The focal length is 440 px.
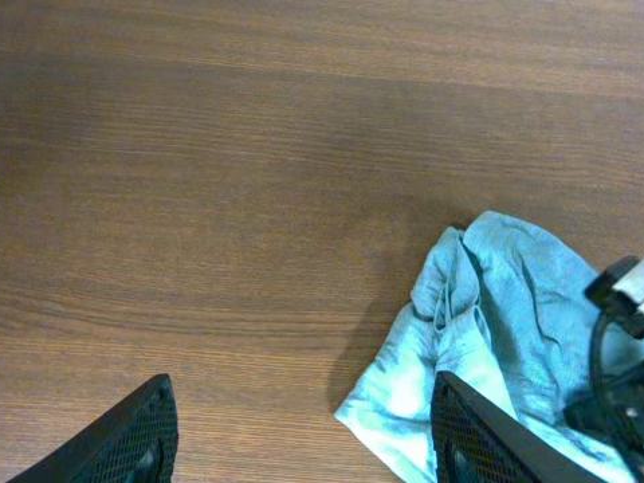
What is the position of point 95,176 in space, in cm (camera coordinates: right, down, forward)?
(-20.9, -6.0, 39.4)

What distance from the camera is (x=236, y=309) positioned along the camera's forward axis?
36.7 centimetres

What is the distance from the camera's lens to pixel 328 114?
16.99 inches

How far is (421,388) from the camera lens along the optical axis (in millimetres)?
348

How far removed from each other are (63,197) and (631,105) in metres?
0.572

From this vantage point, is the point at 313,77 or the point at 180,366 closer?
the point at 180,366

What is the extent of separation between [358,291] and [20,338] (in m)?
0.283

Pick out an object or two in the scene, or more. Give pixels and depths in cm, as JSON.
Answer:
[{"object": "shirt", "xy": [507, 309], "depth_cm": 37.3}]

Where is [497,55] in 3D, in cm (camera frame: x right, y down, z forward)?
(18.6, -19.8, 46.9)

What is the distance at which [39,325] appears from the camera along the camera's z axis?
1.147 feet

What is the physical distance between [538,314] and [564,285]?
3.4 centimetres

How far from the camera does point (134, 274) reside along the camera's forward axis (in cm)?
36.9

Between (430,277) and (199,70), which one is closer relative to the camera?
(430,277)

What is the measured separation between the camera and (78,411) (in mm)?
332

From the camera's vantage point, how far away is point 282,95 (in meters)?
0.434

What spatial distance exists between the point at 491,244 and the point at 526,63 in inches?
8.87

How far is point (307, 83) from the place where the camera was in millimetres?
440

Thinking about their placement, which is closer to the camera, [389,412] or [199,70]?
[389,412]
